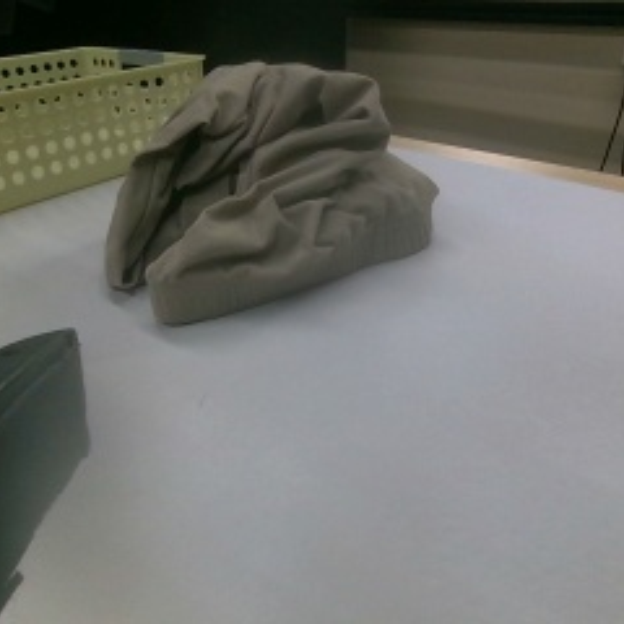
Any idea how wide the cloth @ [271, 198] is, in meters? 0.154 m
What's the depth to the cloth @ [271, 198], in meters? 0.270 m
